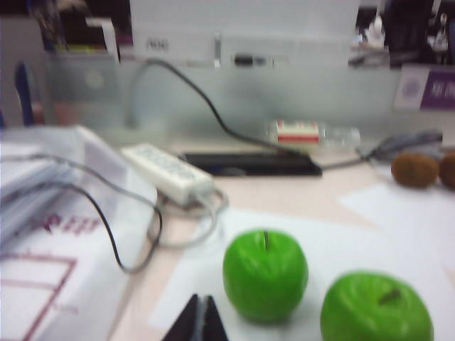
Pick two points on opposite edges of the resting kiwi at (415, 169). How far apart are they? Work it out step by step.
Actual size: about 5.5 cm
Opposite edges: (414, 186), (416, 153)
Size in the image = sqrt((416 - 414)^2 + (186 - 153)^2) = 33 px
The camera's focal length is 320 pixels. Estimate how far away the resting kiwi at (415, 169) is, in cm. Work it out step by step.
Distance from the camera = focal length * actual size / size in the image = 320 * 5.5 / 33 = 53.3 cm
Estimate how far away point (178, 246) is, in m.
0.386
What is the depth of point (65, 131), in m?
0.486
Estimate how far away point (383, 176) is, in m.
0.591
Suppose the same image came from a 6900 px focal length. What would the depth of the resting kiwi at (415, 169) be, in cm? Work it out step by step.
Distance from the camera = focal length * actual size / size in the image = 6900 * 5.5 / 33 = 1150.0 cm
